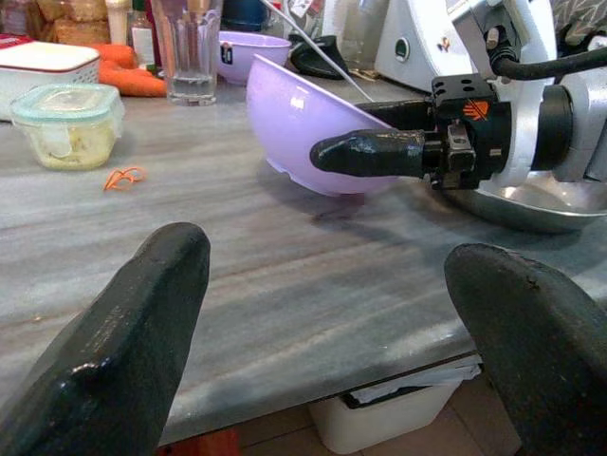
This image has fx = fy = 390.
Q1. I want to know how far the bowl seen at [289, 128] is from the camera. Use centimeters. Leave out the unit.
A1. 23.6

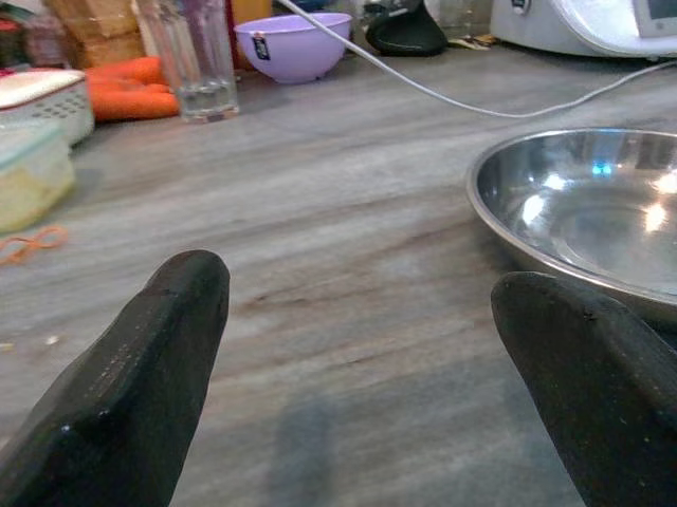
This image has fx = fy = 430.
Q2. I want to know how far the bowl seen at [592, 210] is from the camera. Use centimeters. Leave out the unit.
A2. 21.7

